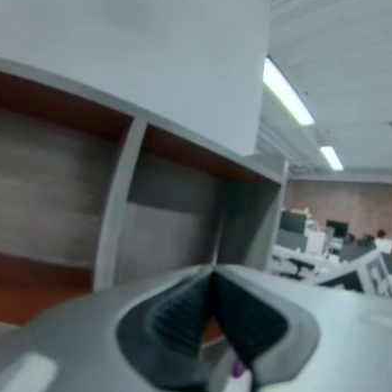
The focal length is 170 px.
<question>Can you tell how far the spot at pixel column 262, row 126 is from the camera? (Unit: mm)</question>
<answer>~2689 mm</answer>
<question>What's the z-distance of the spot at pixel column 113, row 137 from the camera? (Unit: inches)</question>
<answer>~8.3 in</answer>
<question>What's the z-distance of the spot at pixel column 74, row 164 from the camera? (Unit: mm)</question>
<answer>~212 mm</answer>
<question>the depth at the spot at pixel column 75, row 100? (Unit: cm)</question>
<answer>~11.4 cm</answer>
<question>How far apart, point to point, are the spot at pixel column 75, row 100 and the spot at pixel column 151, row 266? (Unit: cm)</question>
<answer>~28.4 cm</answer>
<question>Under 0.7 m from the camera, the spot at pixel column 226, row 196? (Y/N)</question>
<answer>Y</answer>
